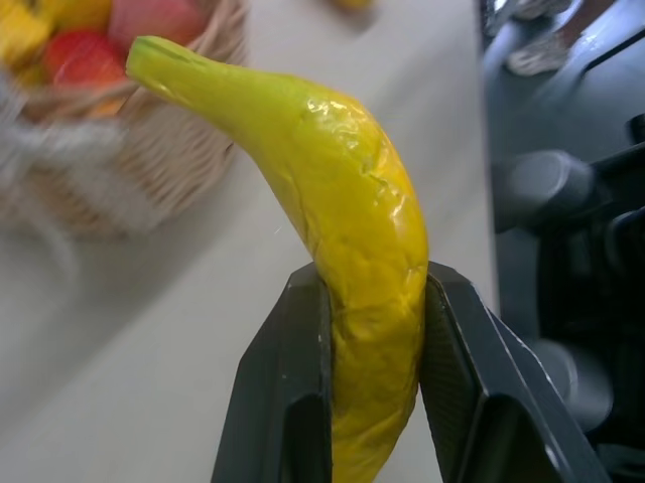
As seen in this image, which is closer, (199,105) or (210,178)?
(199,105)

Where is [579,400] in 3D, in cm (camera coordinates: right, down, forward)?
(23.8, 14.7, 36.4)

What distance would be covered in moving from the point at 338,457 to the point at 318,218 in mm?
50

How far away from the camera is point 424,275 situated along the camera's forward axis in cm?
7.7

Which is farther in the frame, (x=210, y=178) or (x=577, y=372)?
(x=577, y=372)

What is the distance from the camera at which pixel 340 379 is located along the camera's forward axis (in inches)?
2.98

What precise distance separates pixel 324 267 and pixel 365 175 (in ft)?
0.063

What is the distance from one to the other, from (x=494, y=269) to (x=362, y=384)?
0.776 ft

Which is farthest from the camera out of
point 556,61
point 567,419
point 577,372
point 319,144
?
point 556,61

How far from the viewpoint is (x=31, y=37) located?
0.247 m

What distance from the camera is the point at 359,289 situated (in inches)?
2.90

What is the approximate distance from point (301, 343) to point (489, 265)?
0.252m

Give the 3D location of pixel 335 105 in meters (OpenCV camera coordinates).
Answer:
(0.003, -0.028, 0.081)

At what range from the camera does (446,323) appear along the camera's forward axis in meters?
0.068

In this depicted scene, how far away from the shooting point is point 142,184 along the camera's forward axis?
201 millimetres

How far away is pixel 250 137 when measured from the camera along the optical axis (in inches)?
3.41

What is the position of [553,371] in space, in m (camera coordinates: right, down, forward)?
(0.222, 0.124, 0.378)

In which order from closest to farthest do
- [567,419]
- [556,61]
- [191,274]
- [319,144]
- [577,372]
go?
1. [567,419]
2. [319,144]
3. [191,274]
4. [577,372]
5. [556,61]

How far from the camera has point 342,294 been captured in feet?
0.246

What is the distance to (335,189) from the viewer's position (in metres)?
0.077

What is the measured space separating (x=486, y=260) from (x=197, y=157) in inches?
8.11

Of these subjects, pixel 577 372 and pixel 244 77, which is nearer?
pixel 244 77

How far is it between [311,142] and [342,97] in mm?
14
